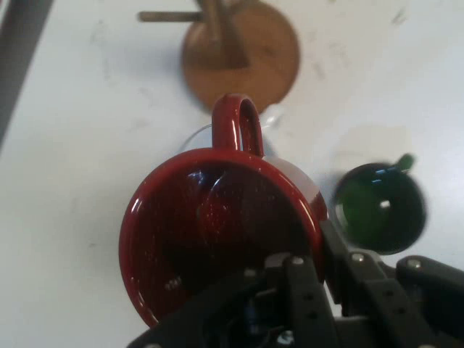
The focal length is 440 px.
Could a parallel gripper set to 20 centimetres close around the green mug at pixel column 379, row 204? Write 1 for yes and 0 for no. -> 1
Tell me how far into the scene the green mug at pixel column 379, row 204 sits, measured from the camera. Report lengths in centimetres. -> 48.6
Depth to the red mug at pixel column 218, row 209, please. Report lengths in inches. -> 9.4
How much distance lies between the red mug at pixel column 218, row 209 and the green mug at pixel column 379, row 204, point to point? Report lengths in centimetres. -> 30.1
